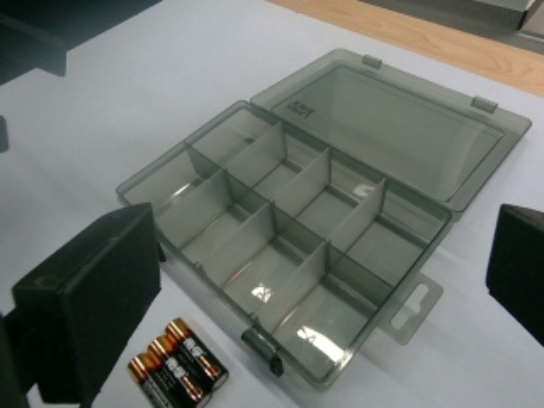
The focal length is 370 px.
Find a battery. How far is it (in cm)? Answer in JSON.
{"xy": [196, 352], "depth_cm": 22.1}
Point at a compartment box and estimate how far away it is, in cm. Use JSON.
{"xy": [310, 194], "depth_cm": 28.7}
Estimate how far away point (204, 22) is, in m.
0.489
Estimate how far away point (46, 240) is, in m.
0.302
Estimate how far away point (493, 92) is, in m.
0.349
